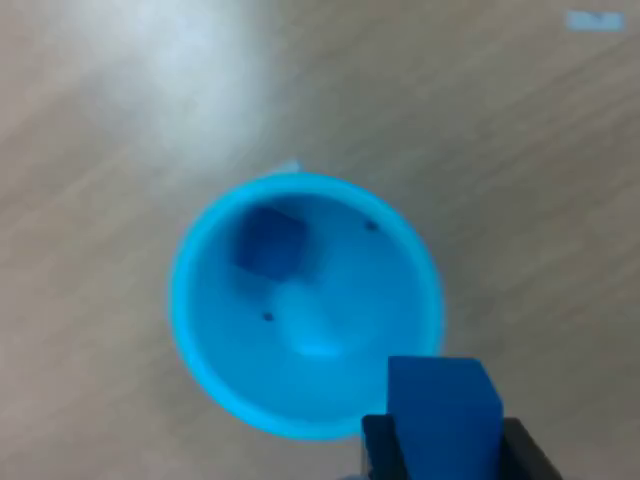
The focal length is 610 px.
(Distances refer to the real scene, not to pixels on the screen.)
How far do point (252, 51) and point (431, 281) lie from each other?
0.460 ft

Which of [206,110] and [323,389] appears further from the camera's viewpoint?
[206,110]

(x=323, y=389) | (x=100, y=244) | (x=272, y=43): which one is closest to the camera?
(x=323, y=389)

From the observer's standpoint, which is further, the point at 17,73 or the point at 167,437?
the point at 167,437

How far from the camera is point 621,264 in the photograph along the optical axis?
0.28 meters

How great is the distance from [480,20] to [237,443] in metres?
0.23

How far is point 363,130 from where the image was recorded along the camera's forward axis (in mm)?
284

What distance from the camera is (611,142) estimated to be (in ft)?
0.90

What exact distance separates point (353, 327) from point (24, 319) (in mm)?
168

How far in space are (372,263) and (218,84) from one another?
4.35 inches

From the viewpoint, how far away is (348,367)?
0.28 meters

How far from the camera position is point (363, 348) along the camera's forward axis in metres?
0.29

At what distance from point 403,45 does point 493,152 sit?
0.06m

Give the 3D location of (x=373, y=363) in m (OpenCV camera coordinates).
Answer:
(0.024, 0.053, 0.264)

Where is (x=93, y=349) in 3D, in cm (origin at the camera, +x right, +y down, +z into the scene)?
(-11.5, 5.5, 31.4)

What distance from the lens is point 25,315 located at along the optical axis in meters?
0.31

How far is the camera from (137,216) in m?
0.30

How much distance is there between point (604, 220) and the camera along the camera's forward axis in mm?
280

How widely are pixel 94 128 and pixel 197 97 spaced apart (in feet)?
0.17

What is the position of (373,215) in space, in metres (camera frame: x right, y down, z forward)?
(0.019, -0.009, 0.215)

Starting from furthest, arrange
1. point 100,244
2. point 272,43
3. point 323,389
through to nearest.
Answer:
point 100,244 > point 272,43 > point 323,389

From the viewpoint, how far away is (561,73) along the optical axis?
0.892 ft
